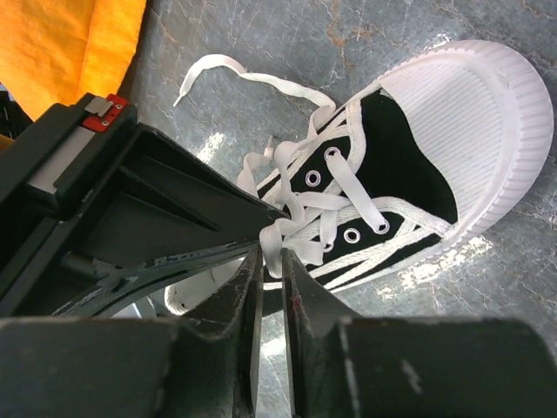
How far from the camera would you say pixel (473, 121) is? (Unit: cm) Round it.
Depth: 14 centimetres.
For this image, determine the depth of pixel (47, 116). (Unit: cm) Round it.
Roughly 12 centimetres from the viewpoint.
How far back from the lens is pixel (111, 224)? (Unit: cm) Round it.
Looks like 13 centimetres.
